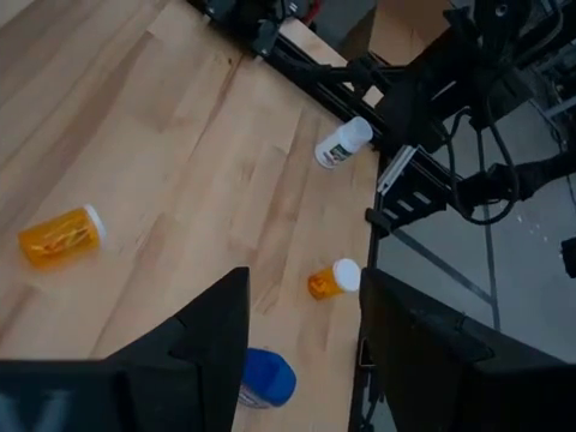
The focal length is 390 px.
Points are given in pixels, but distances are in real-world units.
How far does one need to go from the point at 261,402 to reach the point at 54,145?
13.94 inches

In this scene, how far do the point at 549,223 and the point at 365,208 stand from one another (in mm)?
3630

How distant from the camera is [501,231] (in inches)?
115.54

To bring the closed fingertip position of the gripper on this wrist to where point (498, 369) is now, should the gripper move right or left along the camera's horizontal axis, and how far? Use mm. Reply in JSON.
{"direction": "right", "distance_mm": 25}

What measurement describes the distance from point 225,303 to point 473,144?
11.461 ft

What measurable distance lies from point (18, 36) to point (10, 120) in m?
0.12

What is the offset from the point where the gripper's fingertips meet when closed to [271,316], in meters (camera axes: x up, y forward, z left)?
(-0.111, 0.397, 0.027)

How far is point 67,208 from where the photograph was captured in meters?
0.40

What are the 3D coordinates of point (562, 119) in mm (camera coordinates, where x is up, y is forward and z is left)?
(1144, 4703, -3243)

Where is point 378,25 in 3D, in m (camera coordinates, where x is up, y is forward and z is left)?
(1.125, 2.321, -0.533)

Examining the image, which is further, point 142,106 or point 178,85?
point 178,85

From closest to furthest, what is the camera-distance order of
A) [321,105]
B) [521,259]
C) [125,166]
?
[125,166]
[321,105]
[521,259]

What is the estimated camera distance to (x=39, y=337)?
34.6cm

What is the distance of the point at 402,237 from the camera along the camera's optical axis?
85.89 inches

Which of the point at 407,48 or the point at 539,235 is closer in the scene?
the point at 407,48

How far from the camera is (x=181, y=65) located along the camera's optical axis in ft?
1.90

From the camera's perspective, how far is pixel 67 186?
411 millimetres

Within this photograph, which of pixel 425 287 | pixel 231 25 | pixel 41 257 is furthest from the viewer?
pixel 425 287

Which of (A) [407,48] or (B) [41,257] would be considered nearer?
(B) [41,257]

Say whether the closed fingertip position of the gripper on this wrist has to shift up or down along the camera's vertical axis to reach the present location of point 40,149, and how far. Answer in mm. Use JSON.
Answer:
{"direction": "up", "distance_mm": 92}

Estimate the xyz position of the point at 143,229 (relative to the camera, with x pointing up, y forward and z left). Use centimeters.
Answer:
(-1.6, 44.5, 16.8)

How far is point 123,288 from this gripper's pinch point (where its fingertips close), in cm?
35.3

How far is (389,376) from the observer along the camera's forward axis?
0.285 feet

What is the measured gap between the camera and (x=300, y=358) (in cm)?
51.0

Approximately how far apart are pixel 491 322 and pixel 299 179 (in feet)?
7.40

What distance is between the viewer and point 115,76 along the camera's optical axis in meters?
0.50

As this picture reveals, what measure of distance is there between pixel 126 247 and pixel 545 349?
10.041 ft
